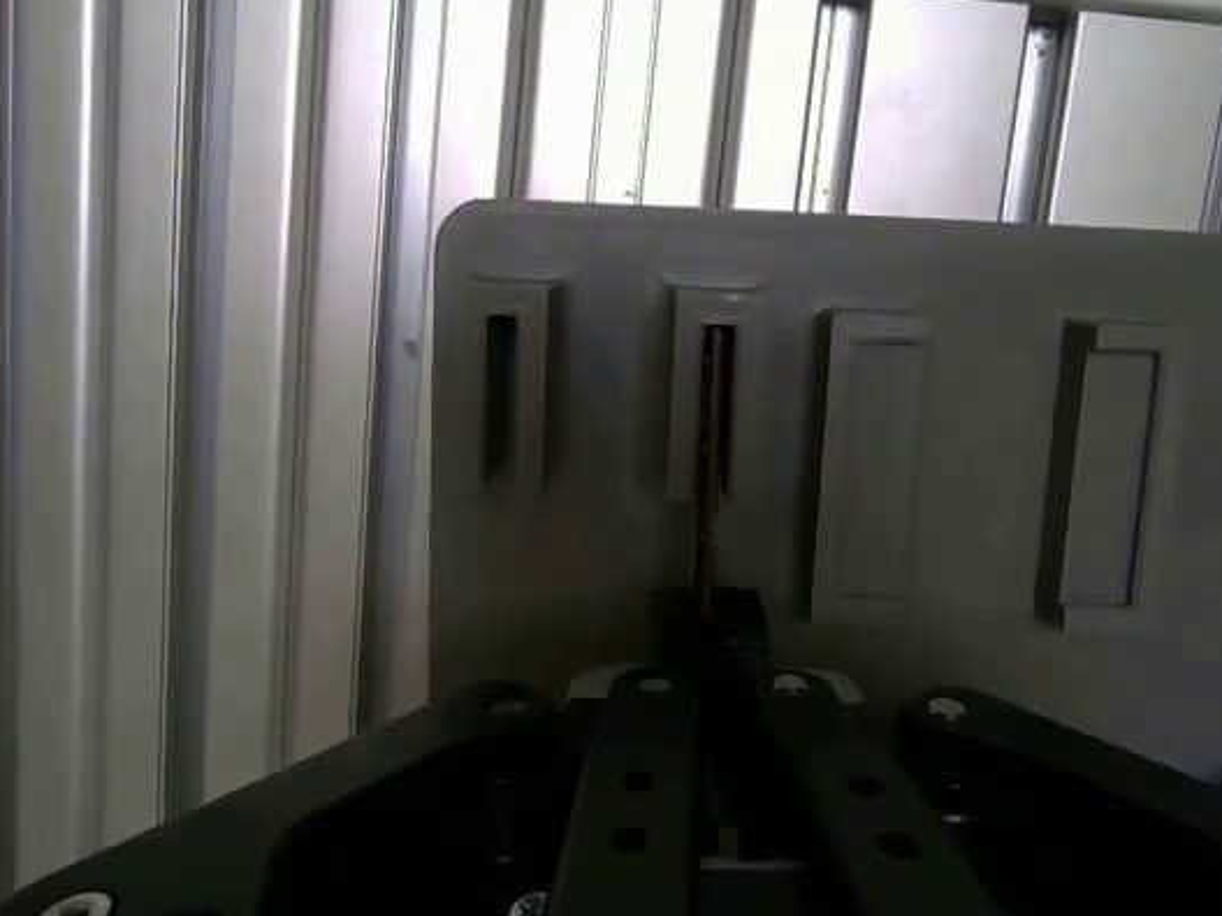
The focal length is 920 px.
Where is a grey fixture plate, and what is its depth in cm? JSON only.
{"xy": [951, 272], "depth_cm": 16.7}
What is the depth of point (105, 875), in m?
0.08
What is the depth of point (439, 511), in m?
0.17
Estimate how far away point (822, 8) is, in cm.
17.1
